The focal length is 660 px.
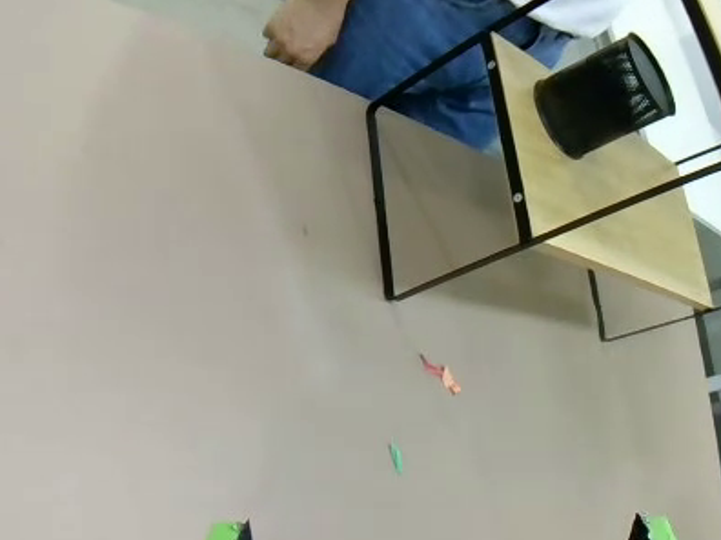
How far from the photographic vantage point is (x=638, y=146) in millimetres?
708

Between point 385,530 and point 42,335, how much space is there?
305 millimetres

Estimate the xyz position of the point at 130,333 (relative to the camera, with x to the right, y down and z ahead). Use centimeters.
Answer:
(-15.4, 4.0, 42.3)

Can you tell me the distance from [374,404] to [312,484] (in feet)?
0.31

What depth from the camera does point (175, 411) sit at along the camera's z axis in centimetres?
42.5

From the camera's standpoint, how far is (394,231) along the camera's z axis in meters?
0.63

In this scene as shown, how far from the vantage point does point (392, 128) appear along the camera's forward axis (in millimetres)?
680

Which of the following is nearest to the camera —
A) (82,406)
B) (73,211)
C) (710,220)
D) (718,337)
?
(82,406)

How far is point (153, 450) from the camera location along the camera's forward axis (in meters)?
0.41

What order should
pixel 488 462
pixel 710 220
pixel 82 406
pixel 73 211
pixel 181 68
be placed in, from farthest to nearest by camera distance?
pixel 710 220 > pixel 488 462 > pixel 181 68 > pixel 73 211 > pixel 82 406

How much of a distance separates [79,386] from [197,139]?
219mm

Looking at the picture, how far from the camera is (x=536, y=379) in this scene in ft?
2.33

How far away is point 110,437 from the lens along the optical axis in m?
0.39

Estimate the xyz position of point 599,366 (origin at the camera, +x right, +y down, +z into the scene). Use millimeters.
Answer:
(312, 122, 816)

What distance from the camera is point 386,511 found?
513 millimetres

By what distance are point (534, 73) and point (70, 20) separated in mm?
403

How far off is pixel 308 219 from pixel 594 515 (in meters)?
0.48

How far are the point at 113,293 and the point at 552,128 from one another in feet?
1.26

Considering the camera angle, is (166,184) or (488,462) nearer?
(166,184)

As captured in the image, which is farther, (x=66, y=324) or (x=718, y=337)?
(x=718, y=337)

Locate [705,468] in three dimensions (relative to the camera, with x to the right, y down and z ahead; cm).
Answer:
(58.3, 32.6, 97.2)

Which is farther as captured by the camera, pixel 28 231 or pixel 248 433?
pixel 248 433

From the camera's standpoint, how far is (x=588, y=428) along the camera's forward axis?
0.76m
